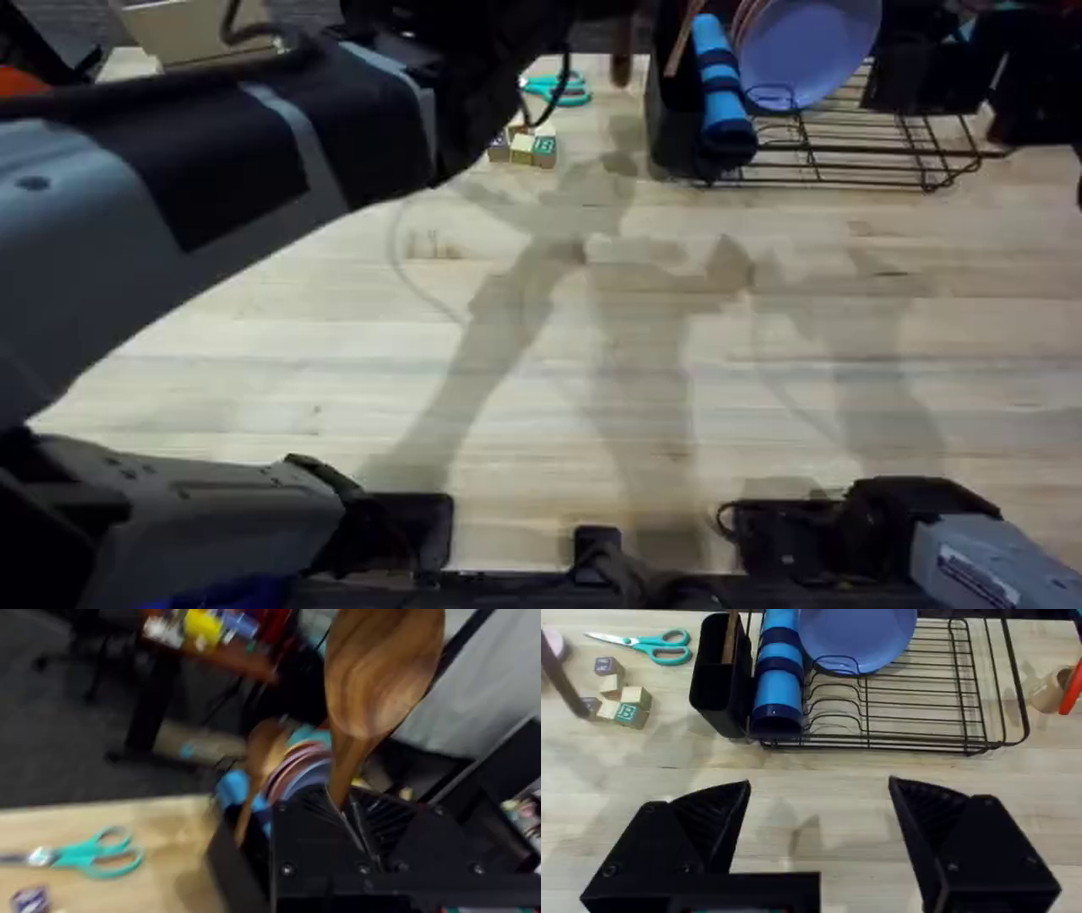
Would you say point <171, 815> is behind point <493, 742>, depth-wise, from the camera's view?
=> No
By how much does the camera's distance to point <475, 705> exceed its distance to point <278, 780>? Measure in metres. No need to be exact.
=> 1.1 m
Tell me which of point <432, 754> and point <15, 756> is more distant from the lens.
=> Point <432, 754>
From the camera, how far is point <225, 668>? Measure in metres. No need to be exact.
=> 1.5 m
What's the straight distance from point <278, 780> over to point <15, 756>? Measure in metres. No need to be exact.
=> 1.5 m
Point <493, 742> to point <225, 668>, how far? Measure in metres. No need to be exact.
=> 1.8 m
